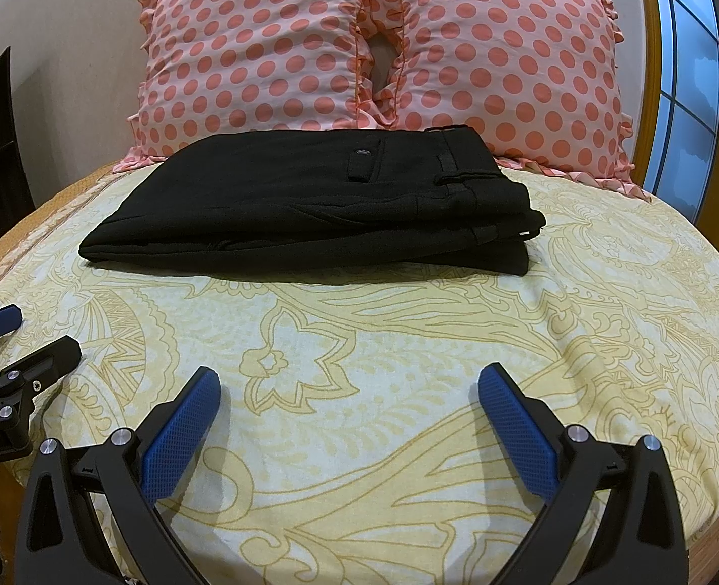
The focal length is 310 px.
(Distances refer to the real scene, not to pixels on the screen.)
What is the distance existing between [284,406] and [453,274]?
11.0 centimetres

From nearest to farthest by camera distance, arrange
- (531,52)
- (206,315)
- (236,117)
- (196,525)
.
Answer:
(196,525), (206,315), (531,52), (236,117)

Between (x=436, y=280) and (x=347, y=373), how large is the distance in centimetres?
7.3

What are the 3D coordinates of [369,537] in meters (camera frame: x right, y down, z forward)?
(0.003, 0.072, 0.071)

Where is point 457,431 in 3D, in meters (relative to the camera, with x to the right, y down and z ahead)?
(0.034, 0.049, 0.098)

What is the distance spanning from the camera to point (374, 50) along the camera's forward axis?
16.15 inches

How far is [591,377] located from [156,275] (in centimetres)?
23.9

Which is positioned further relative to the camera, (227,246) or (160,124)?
(160,124)

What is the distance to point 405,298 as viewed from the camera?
15.0cm

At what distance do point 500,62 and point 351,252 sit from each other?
1.197 ft

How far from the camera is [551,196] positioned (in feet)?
0.908

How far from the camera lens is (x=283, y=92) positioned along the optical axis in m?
0.364

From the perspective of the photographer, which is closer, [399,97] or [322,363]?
[322,363]

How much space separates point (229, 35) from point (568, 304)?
540mm

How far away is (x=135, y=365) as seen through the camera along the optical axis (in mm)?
112

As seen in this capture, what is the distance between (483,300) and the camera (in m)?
0.149

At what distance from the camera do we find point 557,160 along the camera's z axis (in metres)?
0.345

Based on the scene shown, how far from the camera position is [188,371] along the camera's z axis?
0.373ft

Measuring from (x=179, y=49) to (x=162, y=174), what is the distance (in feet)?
1.067

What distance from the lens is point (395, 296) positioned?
0.498 ft

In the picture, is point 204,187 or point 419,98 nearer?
point 204,187

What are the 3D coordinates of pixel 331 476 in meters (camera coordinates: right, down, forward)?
(-0.008, 0.058, 0.087)

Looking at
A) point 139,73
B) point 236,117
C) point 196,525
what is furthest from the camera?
point 139,73
